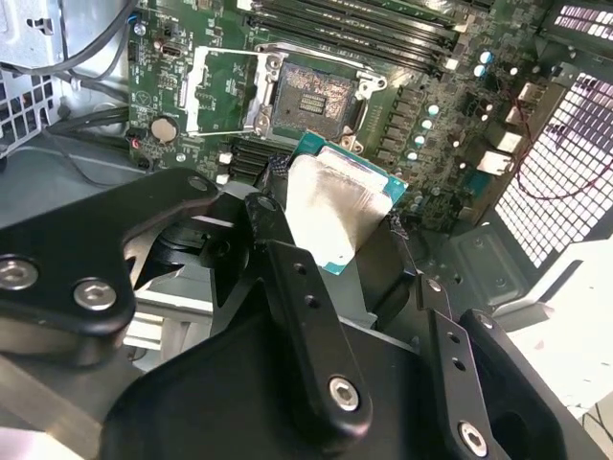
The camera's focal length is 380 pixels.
Say which is more distant from the camera: the point at [42, 226] or the point at [550, 257]. Reply in plain English.
The point at [550, 257] lies farther out.
Find out if the point at [333, 326] is farther than 99 mm from the camera
True or false?
false
distance from camera to the point at [341, 356]? Reply in plain English.
Its depth is about 69 mm.
Which of these two is further from the camera: the point at [104, 364], the point at [544, 133]? Reply in plain English.
Probably the point at [544, 133].
